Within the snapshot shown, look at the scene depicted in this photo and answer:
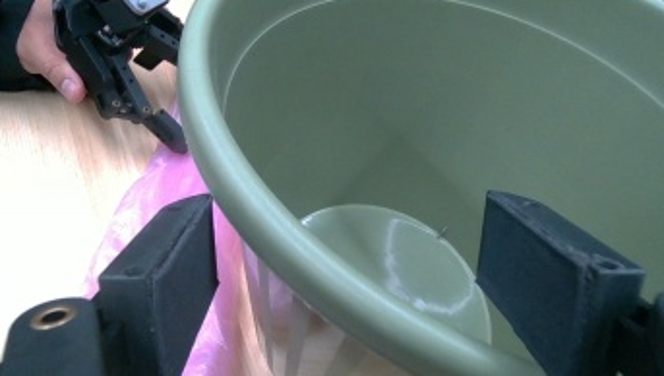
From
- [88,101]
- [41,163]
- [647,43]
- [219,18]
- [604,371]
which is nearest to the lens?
[604,371]

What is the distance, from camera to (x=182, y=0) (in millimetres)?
489

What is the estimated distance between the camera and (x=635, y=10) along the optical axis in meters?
0.196

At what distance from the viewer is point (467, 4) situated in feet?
0.660

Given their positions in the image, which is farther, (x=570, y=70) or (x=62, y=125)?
(x=62, y=125)

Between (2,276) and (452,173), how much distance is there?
0.286m

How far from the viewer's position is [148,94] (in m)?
0.385

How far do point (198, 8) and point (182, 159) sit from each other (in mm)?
218

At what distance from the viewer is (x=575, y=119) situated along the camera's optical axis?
0.217m

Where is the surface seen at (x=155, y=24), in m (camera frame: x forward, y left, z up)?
(0.334, 0.143, 0.132)

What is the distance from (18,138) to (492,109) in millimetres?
353

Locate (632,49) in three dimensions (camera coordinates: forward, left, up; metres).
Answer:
(0.201, -0.140, 0.065)

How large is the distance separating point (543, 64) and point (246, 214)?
198 mm

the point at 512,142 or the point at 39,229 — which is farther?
the point at 39,229

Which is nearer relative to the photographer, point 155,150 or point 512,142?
point 512,142

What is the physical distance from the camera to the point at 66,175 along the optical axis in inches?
12.36

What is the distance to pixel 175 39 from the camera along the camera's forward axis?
1.145 feet

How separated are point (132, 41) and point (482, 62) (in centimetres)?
25.6

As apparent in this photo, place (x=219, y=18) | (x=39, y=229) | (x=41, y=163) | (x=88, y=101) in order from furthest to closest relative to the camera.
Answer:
1. (x=88, y=101)
2. (x=41, y=163)
3. (x=39, y=229)
4. (x=219, y=18)

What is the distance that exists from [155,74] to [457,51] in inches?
11.94

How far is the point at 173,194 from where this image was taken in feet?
1.029

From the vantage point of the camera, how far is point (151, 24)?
332 mm

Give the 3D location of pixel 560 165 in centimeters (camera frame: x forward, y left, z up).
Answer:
(22.1, -11.7, 1.1)
